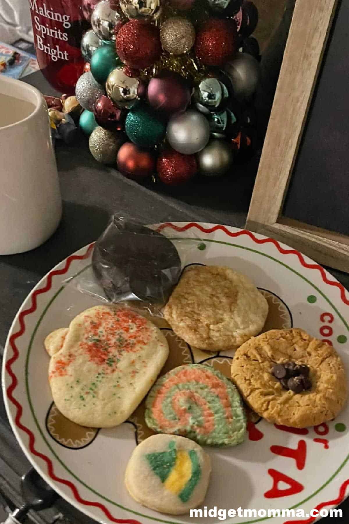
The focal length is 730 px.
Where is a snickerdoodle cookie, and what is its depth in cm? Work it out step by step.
Position in the image: (216, 309)
Opposite edges: (167, 303), (267, 313)
Size in the image = sqrt((267 - 167)^2 + (313 - 303)^2) = 100 px
Actual size ≈ 8.1 cm
Distance = focal length * actual size / size in the image = 730 * 8.1 / 100 = 59.1 cm
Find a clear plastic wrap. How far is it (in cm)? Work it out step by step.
Position in the image: (135, 264)
Opposite edges: (67, 284), (199, 242)
Size in the image = sqrt((199 - 67)^2 + (284 - 242)^2) = 139 px
Actual size ≈ 11.3 cm
Distance = focal length * actual size / size in the image = 730 * 11.3 / 139 = 59.3 cm
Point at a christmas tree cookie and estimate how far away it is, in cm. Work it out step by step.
Position in the image: (168, 474)
Opposite edges: (126, 470), (208, 477)
Size in the image = sqrt((208 - 126)^2 + (477 - 470)^2) = 82 px
Actual size ≈ 5.5 cm
Distance = focal length * actual size / size in the image = 730 * 5.5 / 82 = 49.0 cm
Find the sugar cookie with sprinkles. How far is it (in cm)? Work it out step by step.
Position in the image: (106, 365)
Opposite edges: (66, 416), (143, 317)
Size in the image = sqrt((143 - 66)^2 + (416 - 317)^2) = 125 px
Actual size ≈ 9.4 cm
Distance = focal length * actual size / size in the image = 730 * 9.4 / 125 = 54.9 cm
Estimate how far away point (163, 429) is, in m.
0.513
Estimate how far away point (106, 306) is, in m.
0.584
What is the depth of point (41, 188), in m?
0.613
